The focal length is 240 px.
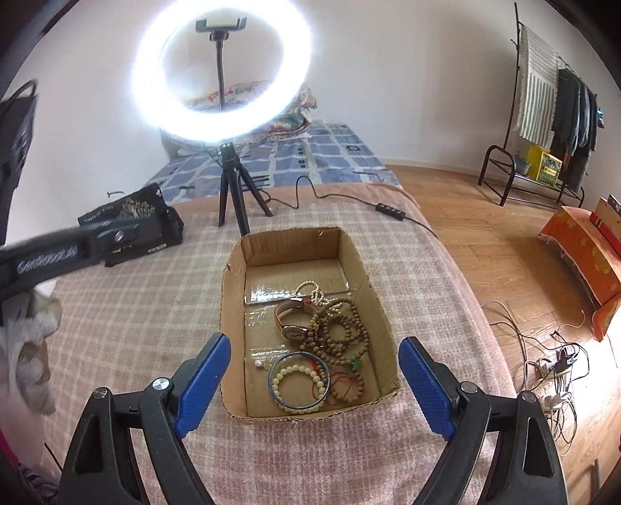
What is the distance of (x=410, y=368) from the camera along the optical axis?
3.84 inches

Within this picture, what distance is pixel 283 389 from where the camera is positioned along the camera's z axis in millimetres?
247

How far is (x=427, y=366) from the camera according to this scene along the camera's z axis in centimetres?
8.6

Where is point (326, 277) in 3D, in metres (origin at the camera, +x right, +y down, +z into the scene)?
(0.022, 0.012, 0.370)

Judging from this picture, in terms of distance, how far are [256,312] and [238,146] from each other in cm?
100.0

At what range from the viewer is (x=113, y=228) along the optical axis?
0.115 m

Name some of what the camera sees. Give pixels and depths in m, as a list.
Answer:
- brown cardboard box [351,268]: 0.344 m
- jewelry [326,342]: 0.279 m

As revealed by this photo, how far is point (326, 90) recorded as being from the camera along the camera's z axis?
1252 mm

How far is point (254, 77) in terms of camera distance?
1.116 meters

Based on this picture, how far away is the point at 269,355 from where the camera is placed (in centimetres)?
28.1

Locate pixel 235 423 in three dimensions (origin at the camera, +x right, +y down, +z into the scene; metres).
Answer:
(-0.088, 0.175, 0.221)

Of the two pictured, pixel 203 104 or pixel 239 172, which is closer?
pixel 239 172

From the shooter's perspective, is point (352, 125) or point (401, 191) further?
point (352, 125)

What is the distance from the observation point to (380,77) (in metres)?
1.171

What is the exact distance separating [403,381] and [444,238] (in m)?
0.950

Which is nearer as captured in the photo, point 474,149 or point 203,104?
point 203,104

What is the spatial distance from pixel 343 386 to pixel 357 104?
5.517 ft

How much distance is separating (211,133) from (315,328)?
32.9 cm
